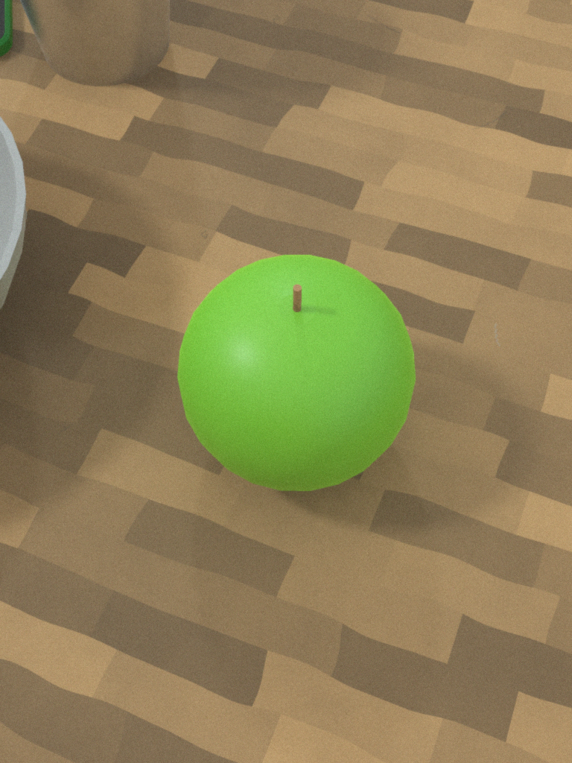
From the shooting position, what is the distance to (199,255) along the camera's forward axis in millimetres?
368

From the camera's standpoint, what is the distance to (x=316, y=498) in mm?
312

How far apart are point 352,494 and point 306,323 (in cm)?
7.6

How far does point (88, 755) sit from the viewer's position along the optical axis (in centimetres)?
26.8

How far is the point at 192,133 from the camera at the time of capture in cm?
40.4

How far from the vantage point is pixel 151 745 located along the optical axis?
270mm

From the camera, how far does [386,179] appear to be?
389 millimetres

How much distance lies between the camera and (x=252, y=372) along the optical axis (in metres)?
0.261

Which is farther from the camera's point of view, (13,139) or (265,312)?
(13,139)

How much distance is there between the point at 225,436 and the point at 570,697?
5.23 inches

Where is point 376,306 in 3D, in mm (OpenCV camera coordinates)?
(28, -23, 275)

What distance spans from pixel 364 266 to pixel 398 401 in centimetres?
10.4

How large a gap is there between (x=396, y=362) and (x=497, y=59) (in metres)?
0.226

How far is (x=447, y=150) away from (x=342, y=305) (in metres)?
0.162

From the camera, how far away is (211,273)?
0.363 meters

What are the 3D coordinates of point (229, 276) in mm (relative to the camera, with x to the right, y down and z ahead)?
(-18, -33, 288)

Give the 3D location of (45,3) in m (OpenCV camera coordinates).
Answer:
(-0.101, -0.159, 0.380)

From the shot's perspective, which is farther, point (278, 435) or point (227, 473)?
point (227, 473)

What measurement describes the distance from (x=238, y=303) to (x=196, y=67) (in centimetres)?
20.2

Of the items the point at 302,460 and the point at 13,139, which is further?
the point at 13,139

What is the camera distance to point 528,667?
0.281 meters
